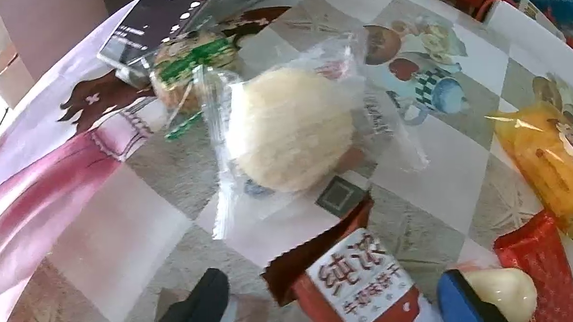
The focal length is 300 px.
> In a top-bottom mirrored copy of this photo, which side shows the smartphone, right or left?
left
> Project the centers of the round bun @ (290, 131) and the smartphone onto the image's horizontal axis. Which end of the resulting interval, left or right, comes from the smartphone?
left
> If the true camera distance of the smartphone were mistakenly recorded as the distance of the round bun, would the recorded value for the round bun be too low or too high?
too high
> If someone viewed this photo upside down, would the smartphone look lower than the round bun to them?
yes
